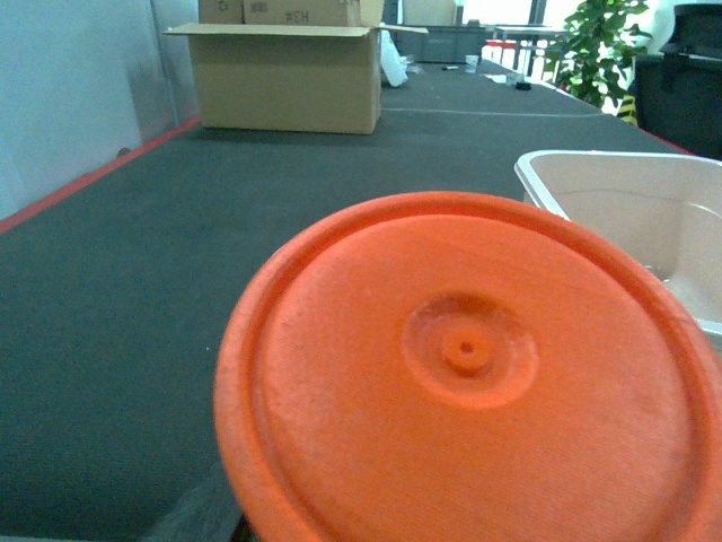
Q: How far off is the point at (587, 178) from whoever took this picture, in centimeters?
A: ~51.0 cm.
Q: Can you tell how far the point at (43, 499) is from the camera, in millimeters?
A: ~317 mm.
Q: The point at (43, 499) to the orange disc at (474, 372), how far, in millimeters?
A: ~371 mm.
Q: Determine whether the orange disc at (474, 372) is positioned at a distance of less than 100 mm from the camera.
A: Yep.
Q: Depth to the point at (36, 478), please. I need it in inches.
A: ~13.0 in.
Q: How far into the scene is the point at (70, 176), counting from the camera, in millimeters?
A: ~873 mm.
